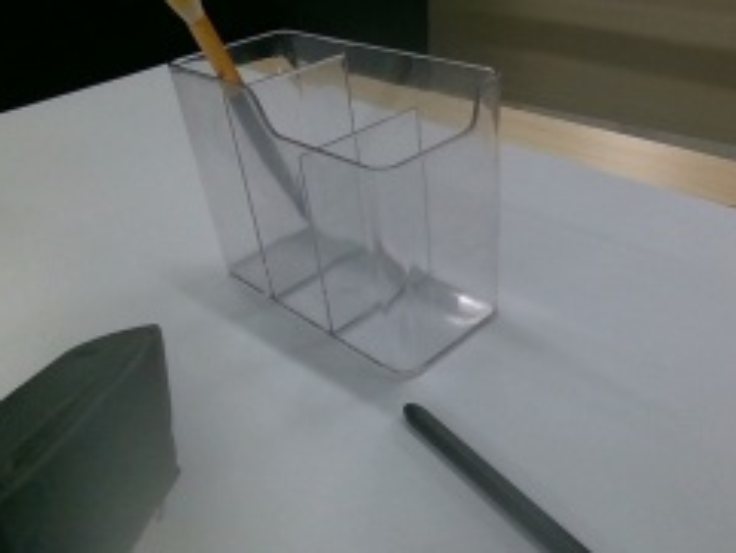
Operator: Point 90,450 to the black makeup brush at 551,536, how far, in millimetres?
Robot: about 144 millimetres
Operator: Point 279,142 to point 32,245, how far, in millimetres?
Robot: about 211 millimetres
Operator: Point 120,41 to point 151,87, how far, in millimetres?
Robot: about 697 millimetres
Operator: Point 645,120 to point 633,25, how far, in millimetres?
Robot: about 204 millimetres
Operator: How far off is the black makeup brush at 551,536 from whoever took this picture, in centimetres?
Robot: about 17.8 centimetres
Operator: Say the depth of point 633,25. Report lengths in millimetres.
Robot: about 1399 millimetres
